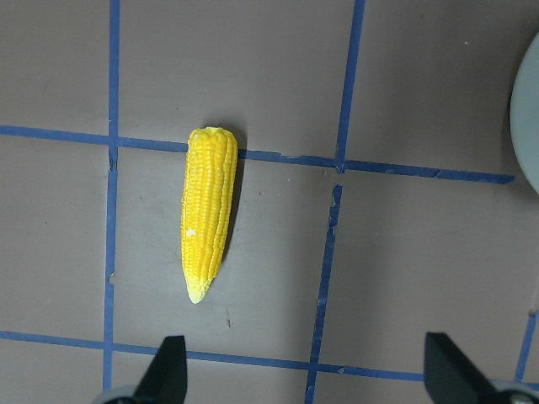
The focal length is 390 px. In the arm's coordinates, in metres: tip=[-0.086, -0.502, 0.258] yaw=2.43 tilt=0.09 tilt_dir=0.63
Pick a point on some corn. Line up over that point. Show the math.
Corn: at (209, 210)
Where the gripper would land: (288, 209)
Error right in the picture ≈ -0.080 m
Error up in the picture ≈ 0.007 m
Picture right, in the arm's axes = (cos(yaw), sin(yaw)) = (cos(2.43), sin(2.43)) = (-0.757, 0.653)
Picture up, in the arm's axes = (-sin(yaw), cos(yaw)) = (-0.653, -0.757)
Move = error right × picture right + error up × picture up = -0.080 × (-0.757, 0.653) + 0.007 × (-0.653, -0.757) = (0.056, -0.058) m
New position = tip + move = (-0.086, -0.502) + (0.056, -0.058) = (-0.030, -0.560) m
Length of the move = √(0.056² + (-0.058)²) = 0.081 m
Already lined up (within 0.02 m)? 0.081 ≥ 0.02, so no
